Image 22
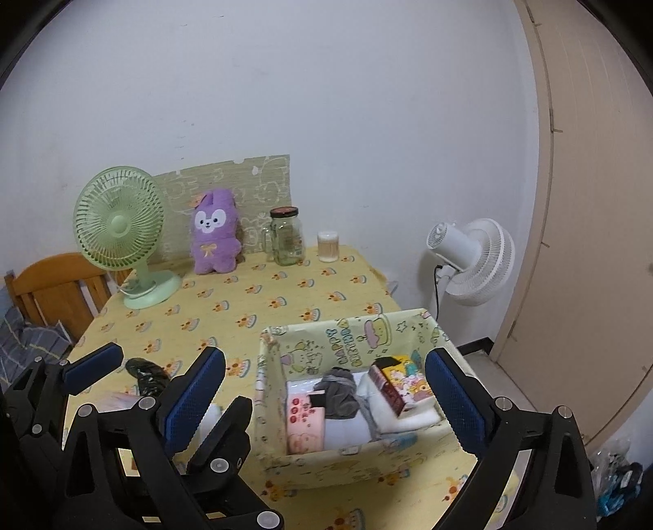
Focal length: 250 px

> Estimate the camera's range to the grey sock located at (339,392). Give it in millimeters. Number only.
254
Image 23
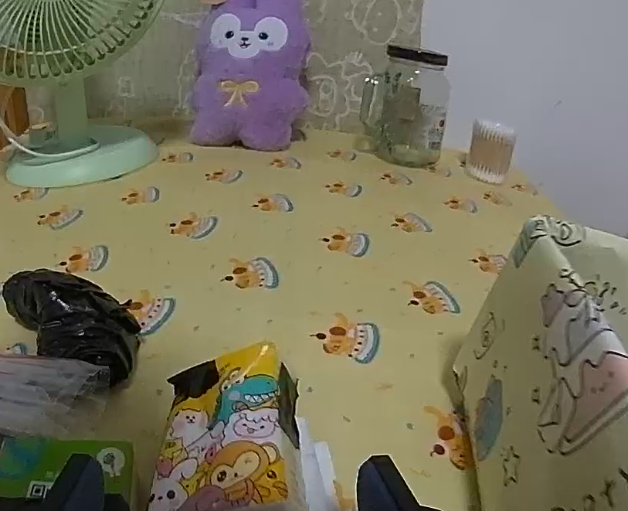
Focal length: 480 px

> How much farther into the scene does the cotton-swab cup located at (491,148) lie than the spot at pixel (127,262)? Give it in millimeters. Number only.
242
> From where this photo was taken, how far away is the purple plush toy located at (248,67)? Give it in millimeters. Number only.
508
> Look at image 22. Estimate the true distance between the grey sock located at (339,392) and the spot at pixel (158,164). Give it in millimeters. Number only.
723
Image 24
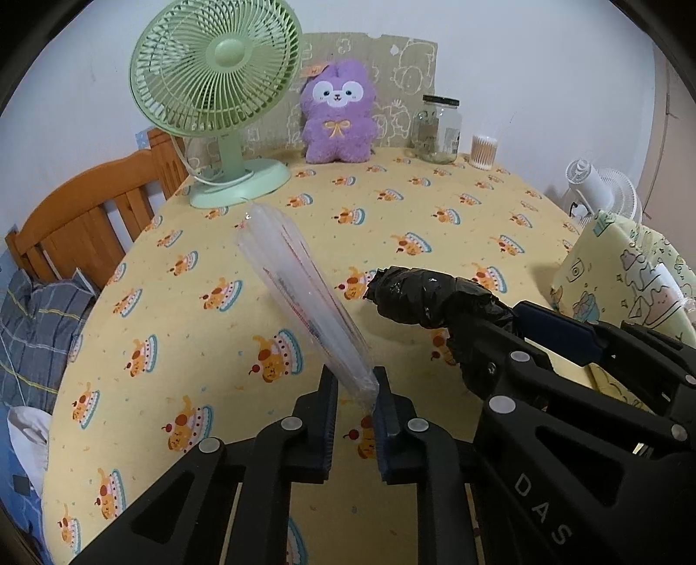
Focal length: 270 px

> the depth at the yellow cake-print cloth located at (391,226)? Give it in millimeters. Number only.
276
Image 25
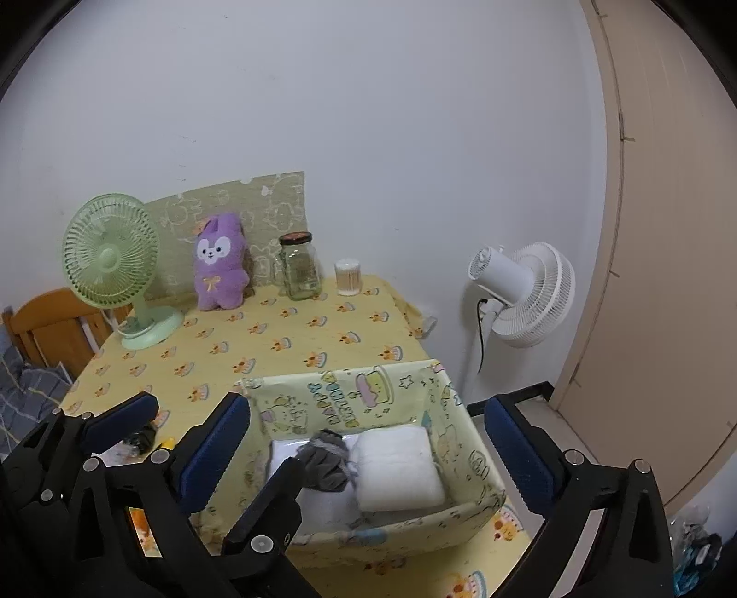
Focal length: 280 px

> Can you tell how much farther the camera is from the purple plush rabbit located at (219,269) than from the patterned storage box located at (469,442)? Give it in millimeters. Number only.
376
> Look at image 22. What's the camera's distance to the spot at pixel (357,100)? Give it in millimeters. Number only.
575
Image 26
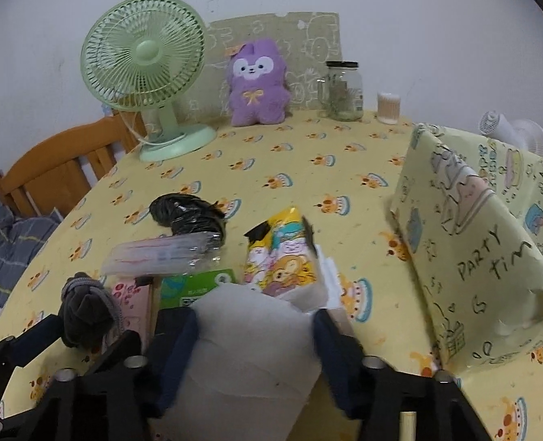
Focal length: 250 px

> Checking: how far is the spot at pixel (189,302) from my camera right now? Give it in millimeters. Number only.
145
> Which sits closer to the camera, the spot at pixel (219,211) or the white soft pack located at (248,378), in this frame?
white soft pack located at (248,378)
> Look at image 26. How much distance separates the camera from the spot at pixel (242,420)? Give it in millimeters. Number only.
80
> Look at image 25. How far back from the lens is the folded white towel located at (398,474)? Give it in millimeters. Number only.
213
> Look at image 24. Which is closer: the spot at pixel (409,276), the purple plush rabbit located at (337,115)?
spot at pixel (409,276)
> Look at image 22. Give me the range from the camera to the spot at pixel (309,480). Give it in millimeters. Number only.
157
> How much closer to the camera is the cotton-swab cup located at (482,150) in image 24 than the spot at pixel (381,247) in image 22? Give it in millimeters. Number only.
366
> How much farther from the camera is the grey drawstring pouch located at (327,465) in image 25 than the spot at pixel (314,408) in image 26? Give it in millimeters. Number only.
120
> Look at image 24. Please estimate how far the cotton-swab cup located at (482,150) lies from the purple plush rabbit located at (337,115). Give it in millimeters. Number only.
299
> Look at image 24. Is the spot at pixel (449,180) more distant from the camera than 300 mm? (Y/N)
Y
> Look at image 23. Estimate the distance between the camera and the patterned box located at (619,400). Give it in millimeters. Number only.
97
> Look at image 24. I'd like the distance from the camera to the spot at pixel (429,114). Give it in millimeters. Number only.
389
